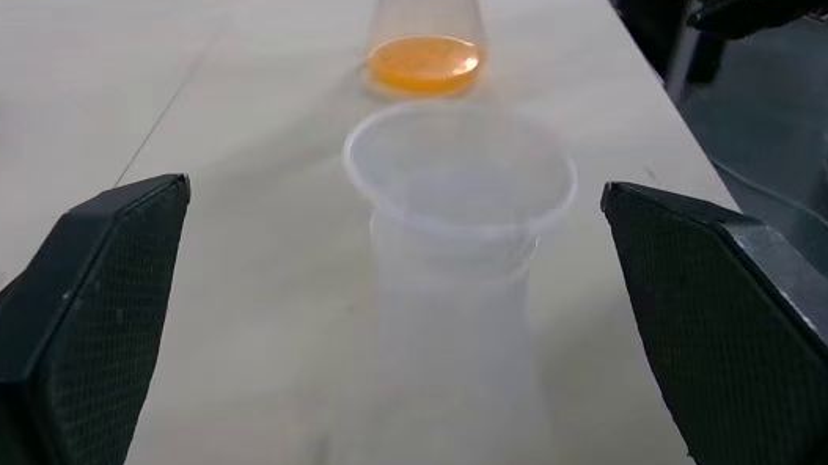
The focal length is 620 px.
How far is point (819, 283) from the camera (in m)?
0.065
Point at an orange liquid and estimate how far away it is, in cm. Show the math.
Position in the image: (424, 63)
Edges: (368, 65), (479, 65)
Size in the image = 479 − 368 = 111 px
Physical size ≈ 9.1 cm
Distance from the camera = focal length × physical size / size in the image = 620 × 9.1 / 111 = 50.8 cm
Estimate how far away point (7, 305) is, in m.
0.062
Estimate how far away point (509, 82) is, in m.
0.496
